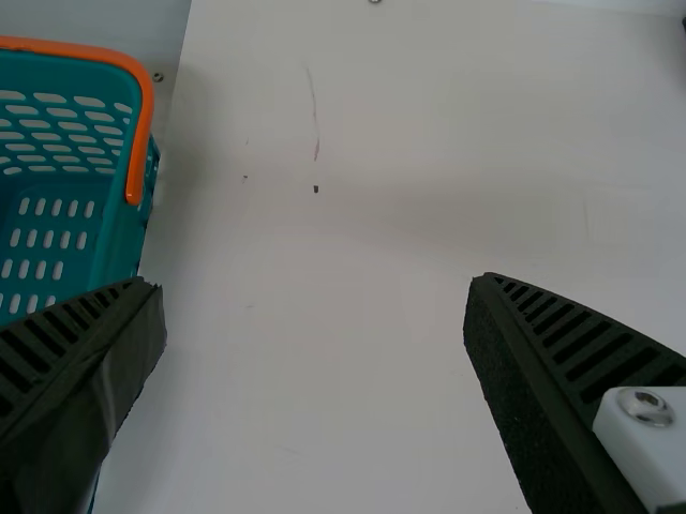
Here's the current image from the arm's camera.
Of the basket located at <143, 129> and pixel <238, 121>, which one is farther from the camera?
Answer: pixel <238, 121>
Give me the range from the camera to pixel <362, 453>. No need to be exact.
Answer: around 29 cm
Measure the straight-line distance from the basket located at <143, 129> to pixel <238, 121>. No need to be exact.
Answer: around 9 cm
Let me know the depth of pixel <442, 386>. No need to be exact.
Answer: around 31 cm
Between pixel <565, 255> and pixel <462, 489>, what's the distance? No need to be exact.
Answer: around 20 cm
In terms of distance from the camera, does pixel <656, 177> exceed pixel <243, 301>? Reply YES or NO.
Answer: YES
